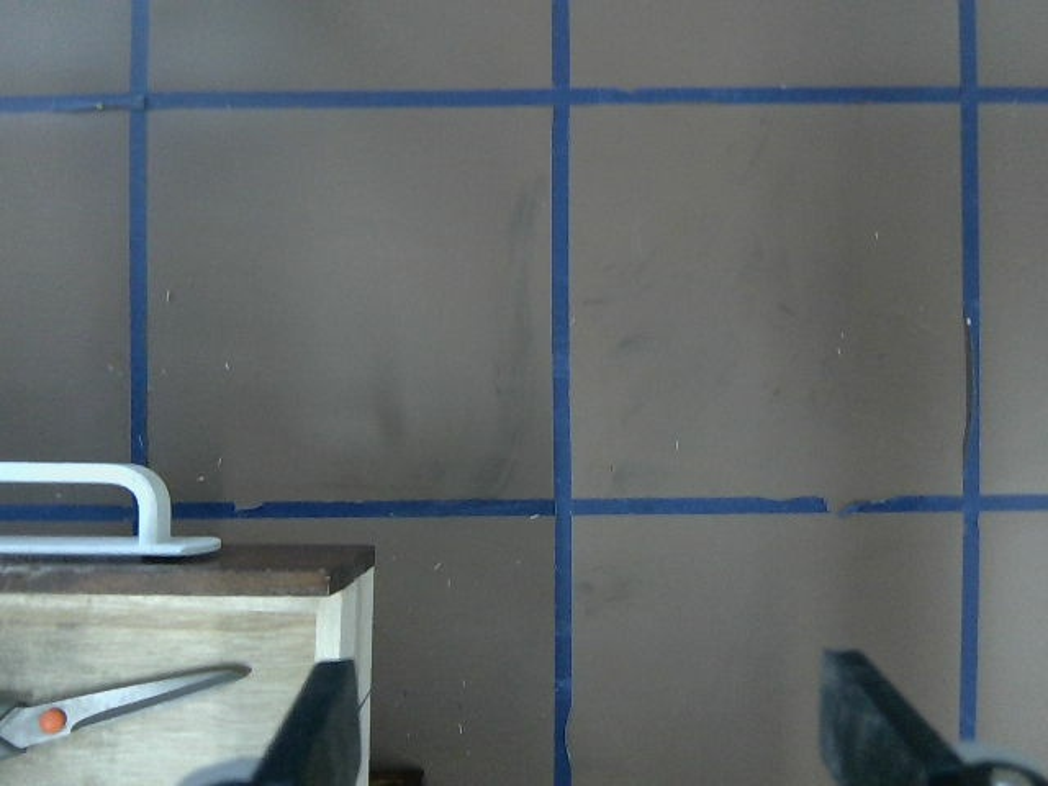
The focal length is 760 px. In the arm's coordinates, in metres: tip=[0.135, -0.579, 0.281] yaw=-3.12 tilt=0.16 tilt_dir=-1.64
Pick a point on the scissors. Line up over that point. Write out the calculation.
Scissors: at (27, 724)
Where the gripper would land: (546, 523)
Offset right in the picture ≈ -0.223 m
Offset up in the picture ≈ -0.066 m
Picture right, in the arm's axes = (cos(yaw), sin(yaw)) = (cos(-3.12), sin(-3.12)) = (-1.000, -0.022)
Picture up, in the arm's axes = (-sin(yaw), cos(yaw)) = (0.022, -1.000)
Move = offset right × picture right + offset up × picture up = -0.223 × (-1.000, -0.022) + (-0.066) × (0.022, -1.000) = (0.222, 0.071) m
Target = tip + move = (0.135, -0.579) + (0.222, 0.071) = (0.357, -0.508) m
Length of the move = √(0.222² + 0.071²) = 0.233 m
Already lined up (within 0.02 m)? 0.233 ≥ 0.02, so no
